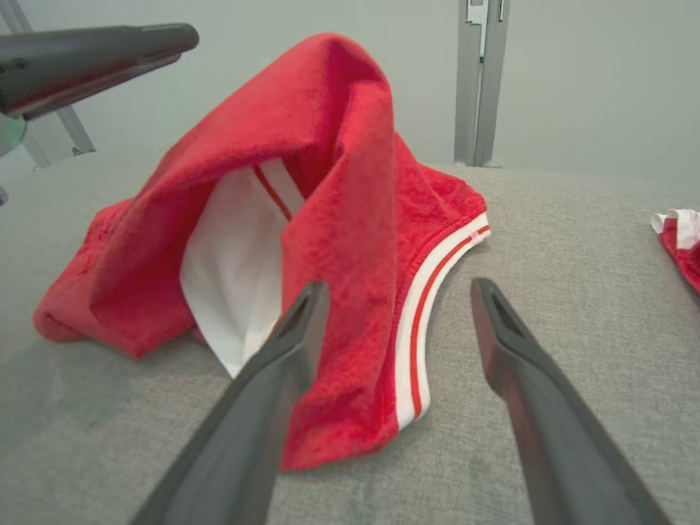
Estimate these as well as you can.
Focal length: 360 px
The surface at (234,502) or the surface at (426,321), farther from camera?
surface at (426,321)

The surface at (395,450) from the surface at (63,238), distance? Use centimeters. Digits only.
32.2

Which sits further from the lens, the surface at (411,367) or the surface at (63,238)?
surface at (63,238)

Work out how far the surface at (427,494) is from the camera's viewpoint. Use centimeters. Digits only.
13.6

Report the depth value at the surface at (395,450). Use centimeters. Digits only.
15.0

Tell me the distance from the camera to the surface at (395,503). Use centimeters. Digits only.
13.6

The surface at (426,321) is how far from the surface at (234,502)? Use centimeters. Digits only.
14.1

Kindly provide the distance between the surface at (411,367) and the surface at (395,503). Use centimeters. Digits only.
5.3

